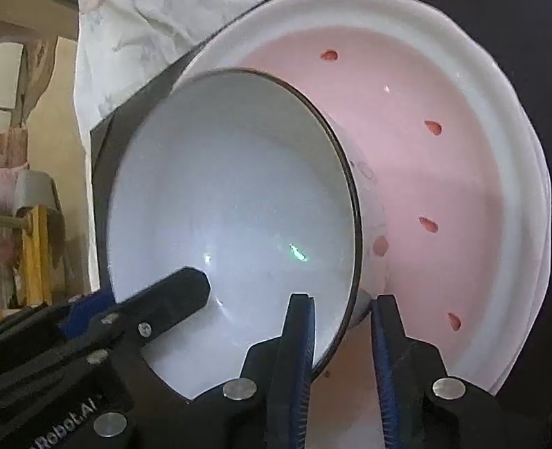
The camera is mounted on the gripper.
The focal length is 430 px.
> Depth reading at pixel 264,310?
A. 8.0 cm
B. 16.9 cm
B
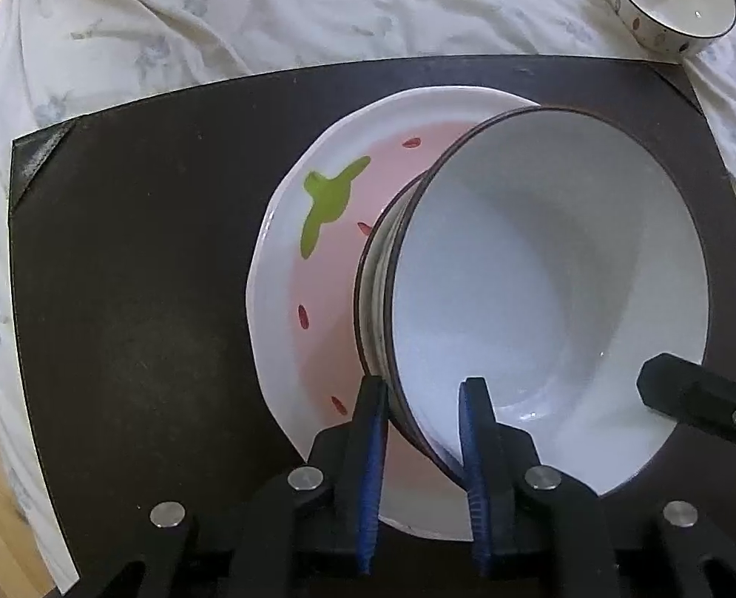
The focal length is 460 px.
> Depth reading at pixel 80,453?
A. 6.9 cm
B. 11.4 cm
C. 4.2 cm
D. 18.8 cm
D
